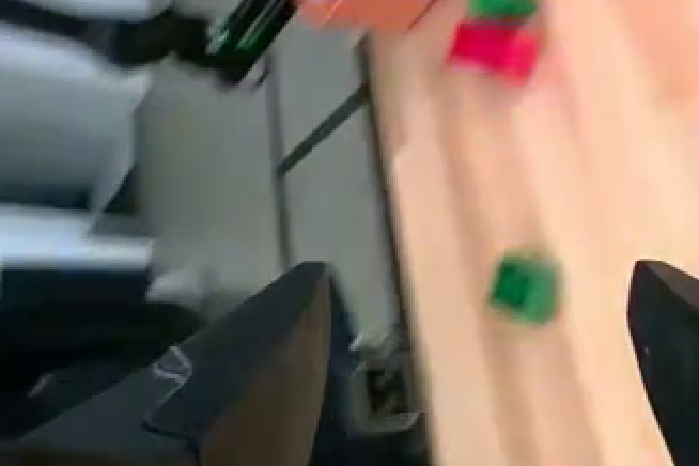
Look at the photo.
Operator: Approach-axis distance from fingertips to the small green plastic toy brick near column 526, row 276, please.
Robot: Looks like 0.264 m.
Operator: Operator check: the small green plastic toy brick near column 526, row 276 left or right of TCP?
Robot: Right!
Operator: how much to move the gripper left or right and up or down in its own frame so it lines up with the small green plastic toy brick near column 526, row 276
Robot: Go 0.044 m to the right and 0.141 m down.
